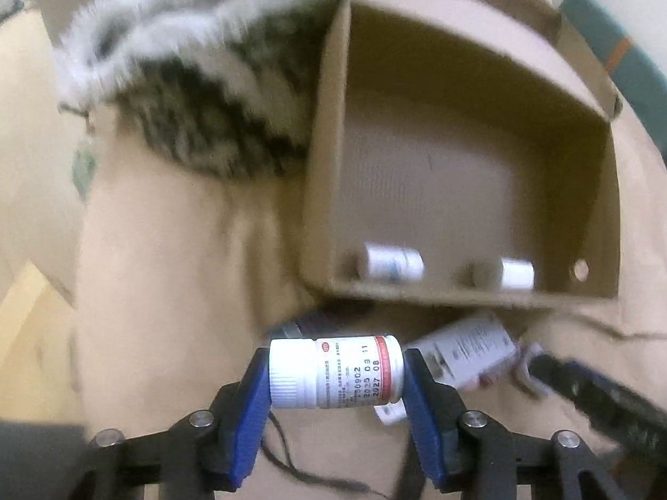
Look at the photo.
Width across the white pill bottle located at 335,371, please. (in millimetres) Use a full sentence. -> In reality, the white pill bottle located at 335,371 is 24 millimetres wide.
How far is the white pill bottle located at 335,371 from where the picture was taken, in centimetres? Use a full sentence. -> From where the picture was taken, the white pill bottle located at 335,371 is about 10.2 centimetres away.
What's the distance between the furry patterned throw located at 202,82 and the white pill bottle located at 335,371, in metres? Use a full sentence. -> Taking depth into account, the furry patterned throw located at 202,82 and the white pill bottle located at 335,371 are 0.227 metres apart.
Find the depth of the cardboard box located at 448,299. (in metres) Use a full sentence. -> The distance from the camera to the cardboard box located at 448,299 is 0.183 metres.
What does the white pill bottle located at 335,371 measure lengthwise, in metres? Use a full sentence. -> The overall length of the white pill bottle located at 335,371 works out to 0.045 metres.
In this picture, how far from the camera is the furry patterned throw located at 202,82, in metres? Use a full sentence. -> The z-distance from the camera to the furry patterned throw located at 202,82 is 0.206 metres.
